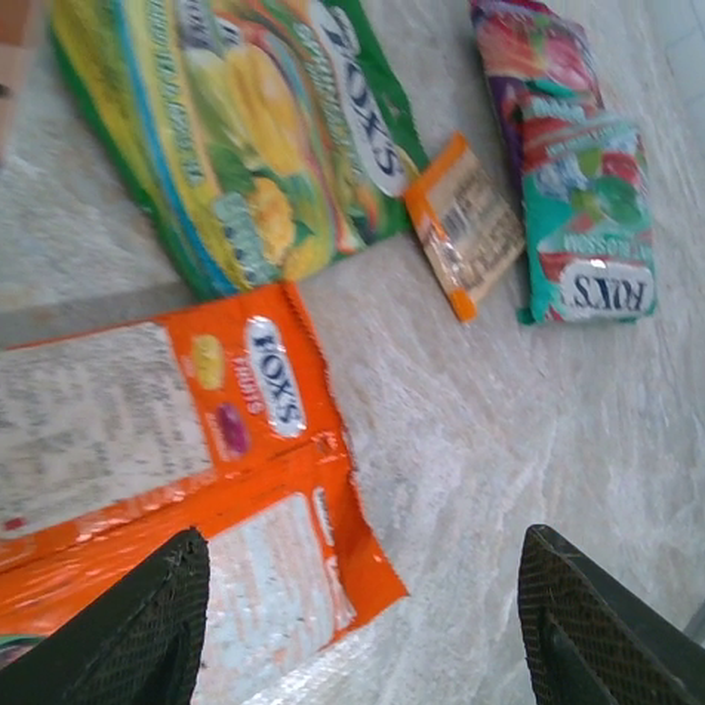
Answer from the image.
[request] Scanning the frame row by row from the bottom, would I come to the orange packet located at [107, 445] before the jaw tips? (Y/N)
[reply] N
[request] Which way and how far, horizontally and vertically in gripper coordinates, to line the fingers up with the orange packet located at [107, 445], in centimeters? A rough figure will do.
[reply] Left by 7 centimeters, down by 2 centimeters
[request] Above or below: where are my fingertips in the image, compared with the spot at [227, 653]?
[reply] Above
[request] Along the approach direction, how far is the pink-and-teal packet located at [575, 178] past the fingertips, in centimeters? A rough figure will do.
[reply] Approx. 29 centimeters
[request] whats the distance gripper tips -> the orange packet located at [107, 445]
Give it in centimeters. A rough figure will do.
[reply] Approx. 10 centimeters
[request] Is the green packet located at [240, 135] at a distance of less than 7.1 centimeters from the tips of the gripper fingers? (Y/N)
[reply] N
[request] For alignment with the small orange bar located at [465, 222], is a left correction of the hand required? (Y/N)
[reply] N
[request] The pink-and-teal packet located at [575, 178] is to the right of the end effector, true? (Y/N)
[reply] Y
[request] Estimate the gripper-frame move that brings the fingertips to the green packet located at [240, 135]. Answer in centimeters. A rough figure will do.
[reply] Left by 4 centimeters, up by 5 centimeters, forward by 15 centimeters
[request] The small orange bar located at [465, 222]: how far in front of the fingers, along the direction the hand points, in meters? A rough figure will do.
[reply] Approx. 0.24 meters
